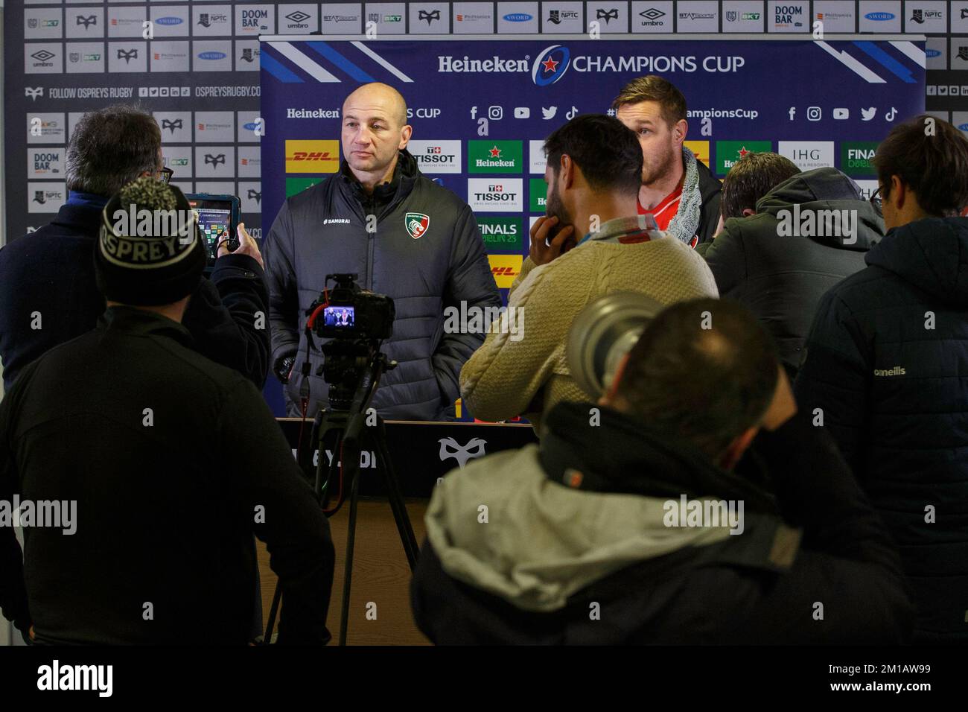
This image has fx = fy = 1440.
Please work out how wide the black puffer jacket at <381, 270> is.
(A) 4.6ft (B) 1.1ft (C) 2.2ft (D) 0.5ft
C
Please work out how wide the camera on tripod at <349, 334> is.
(A) 0.3ft (B) 0.6ft
B
dist the tripod leg at <349, 559> to the hooded jacket at <644, 562>?
(A) 1.0ft (B) 1.9ft (C) 3.4ft
C
How do the tripod leg at <349, 559> and the black puffer jacket at <381, 270> compare, which is closer to the camera?
(A) the tripod leg (B) the black puffer jacket
A
Could you tell me how long the camera on tripod at <349, 334> is in the real world?
(A) 1.3ft (B) 0.9ft (C) 1.8ft (D) 0.6ft
B
What's the depth of the grey scarf in this frame?
(A) 12.5ft (B) 7.2ft (C) 4.1ft
A
Estimate the true distance between the camera on tripod at <349, 334> and the grey scarf at <687, 202>.
(A) 4.3ft (B) 2.8ft
A
